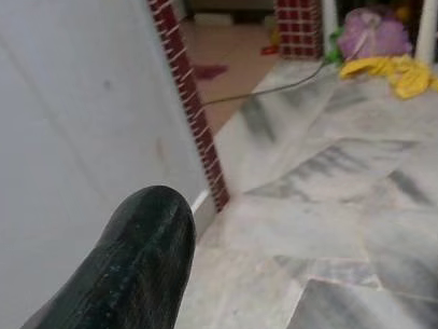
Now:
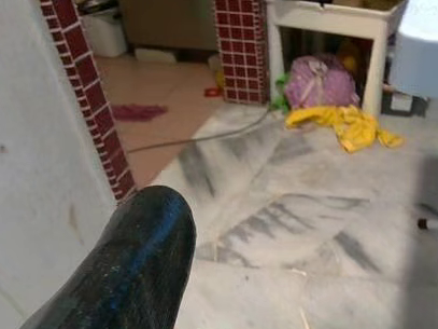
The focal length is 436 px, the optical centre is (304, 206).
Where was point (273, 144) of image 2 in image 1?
[328, 94]
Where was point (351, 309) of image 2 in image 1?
[404, 236]
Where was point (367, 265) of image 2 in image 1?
[420, 199]
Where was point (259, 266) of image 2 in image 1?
[319, 201]
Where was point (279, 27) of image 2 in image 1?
out of view
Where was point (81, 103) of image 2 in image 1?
[165, 46]
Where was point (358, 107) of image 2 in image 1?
[411, 56]
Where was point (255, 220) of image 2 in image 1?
[313, 162]
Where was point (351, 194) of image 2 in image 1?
[404, 137]
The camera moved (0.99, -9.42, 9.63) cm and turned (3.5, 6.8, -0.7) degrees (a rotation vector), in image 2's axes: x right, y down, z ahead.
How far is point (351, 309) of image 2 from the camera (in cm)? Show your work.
Same point in image 1: (404, 236)
Lens distortion: small
Corrected for the turn = (404, 236) rotated by (-3.5, -6.8, 0.7) degrees = (351, 263)
Parallax in y = 263 - 309 = -46 px
Pixels from centre = 263 - 206 = 57 px
Depth = (focal length × move down - pixels from centre × move ahead) / parallax = (436 × (-9.42) - 57 × 9.63) / (-46) = (-4107.12 - 548.91) / (-46) = -4656.03 / (-46) = 101.2 cm
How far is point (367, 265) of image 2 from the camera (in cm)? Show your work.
Same point in image 1: (420, 199)
Lens distortion: small
Corrected for the turn = (420, 199) rotated by (-3.5, -6.8, 0.7) degrees = (366, 227)
Parallax in y = 227 - 265 = -38 px
Pixels from centre = 227 - 206 = 21 px
Depth = (focal length × move down - pixels from centre × move ahead) / parallax = (436 × (-9.42) - 21 × 9.63) / (-38) = (-4107.12 - 202.23) / (-38) = -4309.35 / (-38) = 113.4 cm
